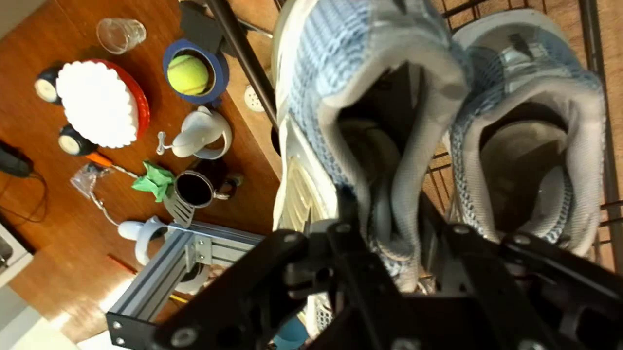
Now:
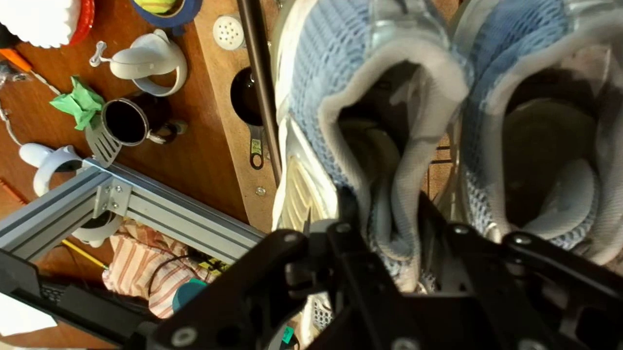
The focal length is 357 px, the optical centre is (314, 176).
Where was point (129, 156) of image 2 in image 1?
[203, 213]
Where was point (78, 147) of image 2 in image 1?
[161, 215]
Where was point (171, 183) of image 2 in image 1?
[242, 226]
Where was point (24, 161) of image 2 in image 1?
[123, 237]
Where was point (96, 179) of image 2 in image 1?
[182, 239]
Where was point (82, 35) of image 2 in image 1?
[144, 128]
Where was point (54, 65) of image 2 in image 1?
[128, 156]
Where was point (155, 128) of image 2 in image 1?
[218, 187]
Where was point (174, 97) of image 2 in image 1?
[226, 156]
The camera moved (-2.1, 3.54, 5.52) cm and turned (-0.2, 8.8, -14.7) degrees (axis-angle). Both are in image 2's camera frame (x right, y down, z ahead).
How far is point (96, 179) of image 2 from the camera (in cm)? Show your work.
Match in image 1: (182, 239)
Lens distortion: small
With the camera's turn undone = (182, 239) rotated by (0.2, -8.8, 14.7) degrees = (103, 197)
Parallax in y = 197 - 179 = 18 px
Pixels from centre = 197 - 176 = 21 px
Depth = (focal length * move down - pixels from centre * move ahead) / parallax = (357 * 3.54 - 21 * 5.52) / 18 = (1263.78 - 115.92) / 18 = 1147.86 / 18 = 63.8 cm
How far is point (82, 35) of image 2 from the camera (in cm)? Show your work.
Match in image 1: (144, 128)
Lens distortion: small
With the camera's turn undone = (144, 128) rotated by (0.2, -8.8, 14.7) degrees = (92, 70)
Parallax in y = 70 - 35 = 35 px
Pixels from centre = 70 - 176 = -106 px
Depth = (focal length * move down - pixels from centre * move ahead) / parallax = (357 * 3.54 - (-106) * 5.52) / 35 = (1263.78 - (-585.12)) / 35 = 1848.9 / 35 = 52.8 cm
